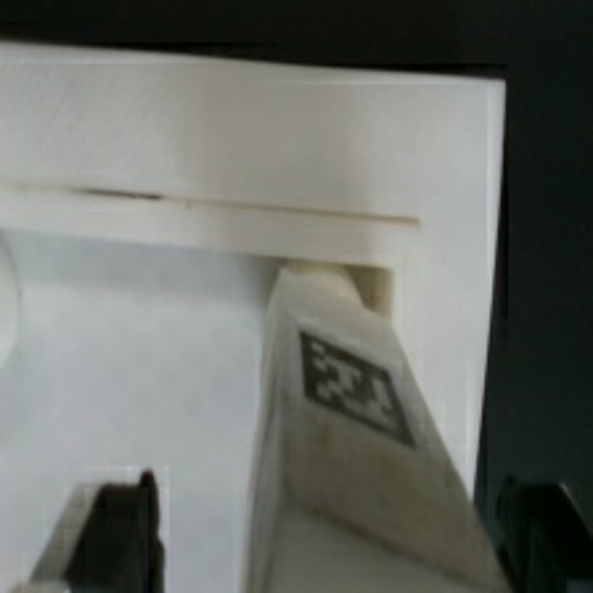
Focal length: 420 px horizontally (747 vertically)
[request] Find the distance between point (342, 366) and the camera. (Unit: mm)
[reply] About 85 mm.
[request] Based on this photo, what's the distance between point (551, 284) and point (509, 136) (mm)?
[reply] About 33 mm.
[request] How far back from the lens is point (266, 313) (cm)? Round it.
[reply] About 14 cm.
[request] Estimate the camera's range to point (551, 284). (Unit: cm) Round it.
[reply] About 14 cm.
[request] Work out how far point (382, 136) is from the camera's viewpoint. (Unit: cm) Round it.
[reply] About 11 cm.
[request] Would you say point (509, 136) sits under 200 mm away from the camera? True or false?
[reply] True.
